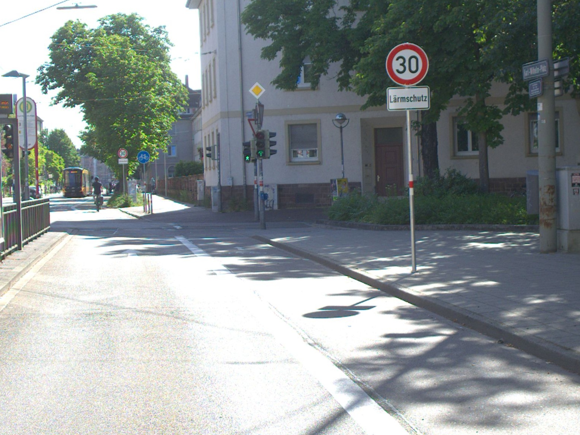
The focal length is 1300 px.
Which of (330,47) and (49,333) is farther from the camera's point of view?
(330,47)

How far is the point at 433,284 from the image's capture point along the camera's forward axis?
16.6 metres

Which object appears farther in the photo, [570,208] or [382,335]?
[570,208]

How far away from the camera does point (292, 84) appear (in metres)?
46.6

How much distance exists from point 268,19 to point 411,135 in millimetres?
8245

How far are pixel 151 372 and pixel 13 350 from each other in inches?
74.0

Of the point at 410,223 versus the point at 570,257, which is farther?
the point at 410,223

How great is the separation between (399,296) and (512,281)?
149 cm

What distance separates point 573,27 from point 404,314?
11226 millimetres

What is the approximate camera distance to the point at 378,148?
52.2 metres

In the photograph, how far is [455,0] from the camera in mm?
32044

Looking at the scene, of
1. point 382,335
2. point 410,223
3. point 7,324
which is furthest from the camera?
point 410,223

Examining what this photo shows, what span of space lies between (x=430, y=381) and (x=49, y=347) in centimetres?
379

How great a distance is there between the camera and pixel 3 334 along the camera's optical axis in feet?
40.9

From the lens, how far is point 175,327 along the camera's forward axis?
12.9 meters

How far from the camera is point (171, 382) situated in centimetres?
947

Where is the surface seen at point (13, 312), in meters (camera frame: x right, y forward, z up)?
(-3.12, 14.59, -1.06)

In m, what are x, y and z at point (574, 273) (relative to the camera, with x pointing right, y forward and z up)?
(3.67, 16.83, -0.72)

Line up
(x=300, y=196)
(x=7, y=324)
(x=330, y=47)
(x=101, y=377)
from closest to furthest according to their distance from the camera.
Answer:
1. (x=101, y=377)
2. (x=7, y=324)
3. (x=330, y=47)
4. (x=300, y=196)

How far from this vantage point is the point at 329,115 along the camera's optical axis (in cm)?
5254

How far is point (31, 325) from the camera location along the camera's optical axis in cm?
1324

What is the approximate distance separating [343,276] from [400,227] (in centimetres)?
1115

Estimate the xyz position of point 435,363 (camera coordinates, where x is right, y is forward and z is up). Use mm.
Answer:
(1175, 10514, -1173)
